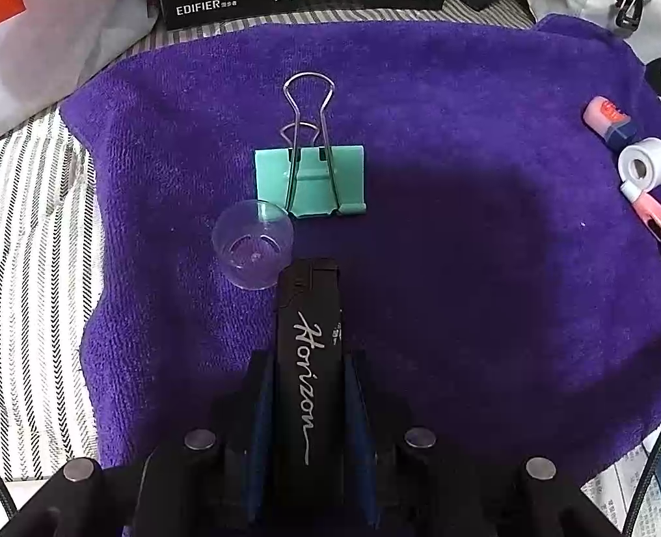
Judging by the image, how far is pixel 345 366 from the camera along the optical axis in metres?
0.114

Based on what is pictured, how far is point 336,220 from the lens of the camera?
152 mm

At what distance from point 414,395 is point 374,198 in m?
0.078

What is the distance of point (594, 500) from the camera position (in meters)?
0.115

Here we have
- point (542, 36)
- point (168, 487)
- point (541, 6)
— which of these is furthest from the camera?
point (541, 6)

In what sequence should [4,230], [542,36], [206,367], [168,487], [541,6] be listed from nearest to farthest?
[168,487]
[206,367]
[4,230]
[542,36]
[541,6]

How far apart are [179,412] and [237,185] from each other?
9.0 centimetres

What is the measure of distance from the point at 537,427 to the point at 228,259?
12.6 cm

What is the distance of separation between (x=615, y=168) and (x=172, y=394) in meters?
0.250

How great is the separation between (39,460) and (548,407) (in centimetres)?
18.7

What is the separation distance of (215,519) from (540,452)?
0.111 metres

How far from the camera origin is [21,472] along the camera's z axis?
9.9cm

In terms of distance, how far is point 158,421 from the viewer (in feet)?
0.296

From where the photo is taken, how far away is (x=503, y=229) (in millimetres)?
159

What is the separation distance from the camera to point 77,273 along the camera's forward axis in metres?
0.138

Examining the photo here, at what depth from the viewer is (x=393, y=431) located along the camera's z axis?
82mm

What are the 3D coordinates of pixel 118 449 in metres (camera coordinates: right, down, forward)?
(-0.051, 0.045, 0.081)

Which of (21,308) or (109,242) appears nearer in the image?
(109,242)

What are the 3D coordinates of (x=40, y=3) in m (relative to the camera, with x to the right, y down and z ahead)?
(-0.126, -0.118, 0.112)

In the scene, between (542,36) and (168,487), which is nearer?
(168,487)

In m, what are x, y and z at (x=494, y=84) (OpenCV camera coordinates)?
(0.096, -0.105, 0.199)

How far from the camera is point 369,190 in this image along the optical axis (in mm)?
161

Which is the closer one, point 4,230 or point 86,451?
point 86,451
